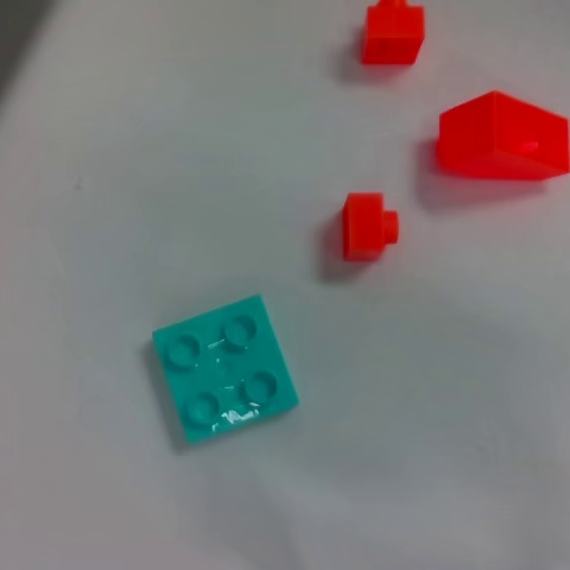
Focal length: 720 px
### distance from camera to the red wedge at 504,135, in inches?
Approximately 7.3 in.

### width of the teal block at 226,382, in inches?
Approximately 1.2 in.

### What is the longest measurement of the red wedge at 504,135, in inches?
Approximately 1.4 in.

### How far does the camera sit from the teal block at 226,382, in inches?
Approximately 7.6 in.

